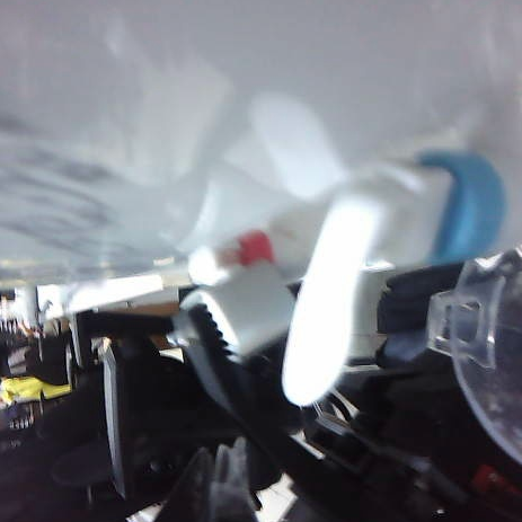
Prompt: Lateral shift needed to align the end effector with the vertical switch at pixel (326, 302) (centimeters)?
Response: right 2.3 cm

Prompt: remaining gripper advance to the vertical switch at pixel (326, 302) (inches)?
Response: about 1.1 in

